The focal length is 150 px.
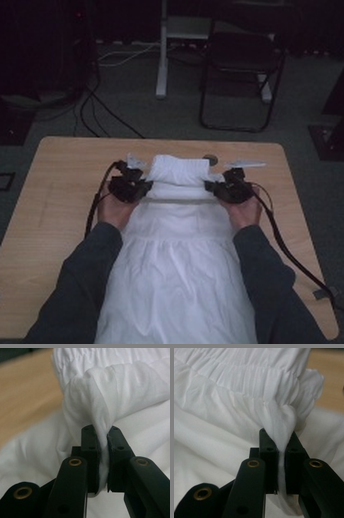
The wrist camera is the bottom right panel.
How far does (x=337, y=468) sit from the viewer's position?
0.563ft

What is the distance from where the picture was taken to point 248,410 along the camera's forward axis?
10.9 cm

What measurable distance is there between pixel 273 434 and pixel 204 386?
3.35 inches

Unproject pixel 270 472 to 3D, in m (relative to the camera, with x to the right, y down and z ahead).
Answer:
(0.006, 0.021, 0.080)

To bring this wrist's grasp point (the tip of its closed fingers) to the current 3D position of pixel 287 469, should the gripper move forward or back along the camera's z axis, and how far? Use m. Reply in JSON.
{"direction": "back", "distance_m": 0.036}

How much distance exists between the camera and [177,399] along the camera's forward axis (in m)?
0.14

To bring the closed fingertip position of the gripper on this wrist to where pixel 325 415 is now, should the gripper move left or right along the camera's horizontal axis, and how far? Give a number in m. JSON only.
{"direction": "right", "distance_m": 0.083}

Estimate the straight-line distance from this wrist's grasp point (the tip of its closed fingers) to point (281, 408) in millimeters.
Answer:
28

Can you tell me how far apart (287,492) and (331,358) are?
289 millimetres

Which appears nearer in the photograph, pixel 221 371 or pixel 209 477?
pixel 221 371

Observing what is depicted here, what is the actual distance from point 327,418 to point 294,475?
0.526ft

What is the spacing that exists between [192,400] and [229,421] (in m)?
0.04

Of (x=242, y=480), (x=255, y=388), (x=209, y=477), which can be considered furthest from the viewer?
(x=209, y=477)

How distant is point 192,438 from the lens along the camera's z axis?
151 millimetres

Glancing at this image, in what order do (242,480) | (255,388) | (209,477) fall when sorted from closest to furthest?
1. (242,480)
2. (255,388)
3. (209,477)

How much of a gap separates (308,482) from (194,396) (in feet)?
0.40

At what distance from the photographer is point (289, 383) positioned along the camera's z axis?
0.10 m

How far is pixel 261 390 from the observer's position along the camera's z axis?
10.1 centimetres

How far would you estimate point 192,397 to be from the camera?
0.14 metres

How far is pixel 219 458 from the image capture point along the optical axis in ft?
0.44

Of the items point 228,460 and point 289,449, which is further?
point 228,460

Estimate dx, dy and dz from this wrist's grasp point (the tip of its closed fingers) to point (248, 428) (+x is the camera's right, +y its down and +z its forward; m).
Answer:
(-0.018, -0.010, 0.002)

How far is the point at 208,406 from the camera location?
13.0 cm

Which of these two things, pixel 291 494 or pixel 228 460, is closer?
pixel 291 494

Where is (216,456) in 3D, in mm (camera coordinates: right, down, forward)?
(-38, 21, 137)

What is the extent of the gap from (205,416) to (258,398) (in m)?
0.06

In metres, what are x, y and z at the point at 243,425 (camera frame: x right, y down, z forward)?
(-0.012, -0.006, 0.115)
